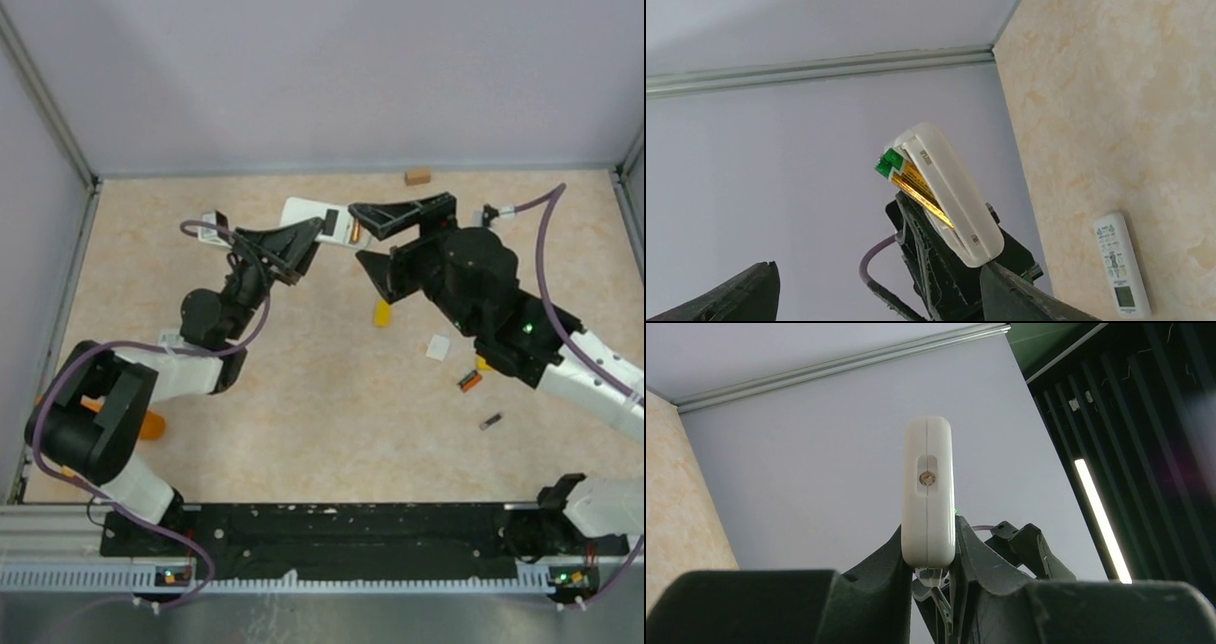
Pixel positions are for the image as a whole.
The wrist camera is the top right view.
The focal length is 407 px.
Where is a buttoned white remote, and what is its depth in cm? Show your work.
Pixel: (1121, 265)
Endpoints: (1106, 215), (1136, 318)
Size in pixels = sqrt((1136 - 1106)**2 + (318 - 215)**2) = 107 px
Real size ~ 12.9 cm
Distance = focal length * real size / size in pixels = 407 * 12.9 / 107 = 49.1 cm
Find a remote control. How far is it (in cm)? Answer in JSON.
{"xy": [950, 207], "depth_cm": 13.2}
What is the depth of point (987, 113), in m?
0.847
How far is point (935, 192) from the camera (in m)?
0.133
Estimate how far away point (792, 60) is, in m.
0.792
